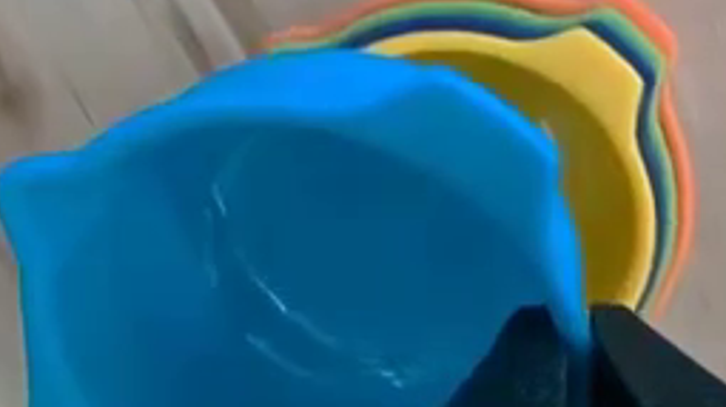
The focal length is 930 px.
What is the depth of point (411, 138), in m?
0.10
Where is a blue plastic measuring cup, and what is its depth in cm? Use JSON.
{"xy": [286, 246], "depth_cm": 12.6}
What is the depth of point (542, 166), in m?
0.10
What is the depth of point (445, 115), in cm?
10.3
